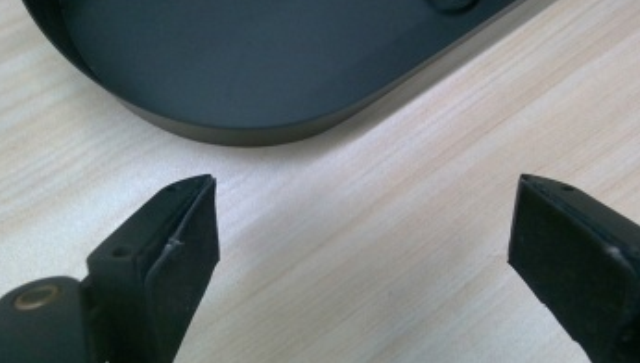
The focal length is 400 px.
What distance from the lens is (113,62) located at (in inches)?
6.09

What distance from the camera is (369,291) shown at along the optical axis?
15.5cm

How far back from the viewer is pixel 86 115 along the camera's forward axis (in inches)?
5.94

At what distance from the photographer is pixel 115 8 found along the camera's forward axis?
6.19 inches

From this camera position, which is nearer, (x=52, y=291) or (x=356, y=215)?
(x=52, y=291)

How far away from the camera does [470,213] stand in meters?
0.16

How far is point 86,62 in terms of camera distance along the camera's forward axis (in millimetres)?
153

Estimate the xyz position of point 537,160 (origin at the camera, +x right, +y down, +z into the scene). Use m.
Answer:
(0.093, -0.009, 0.170)

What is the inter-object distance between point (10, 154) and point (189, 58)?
0.07m

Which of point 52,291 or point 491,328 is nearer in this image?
point 52,291

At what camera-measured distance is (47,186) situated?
0.481ft

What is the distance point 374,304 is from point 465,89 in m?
0.10

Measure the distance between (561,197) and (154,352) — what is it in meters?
0.08

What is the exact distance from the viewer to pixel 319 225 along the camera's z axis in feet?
0.51

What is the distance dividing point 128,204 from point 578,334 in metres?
0.14

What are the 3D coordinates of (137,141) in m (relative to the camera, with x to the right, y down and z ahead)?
(-0.069, -0.015, 0.152)

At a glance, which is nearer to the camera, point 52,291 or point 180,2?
point 52,291
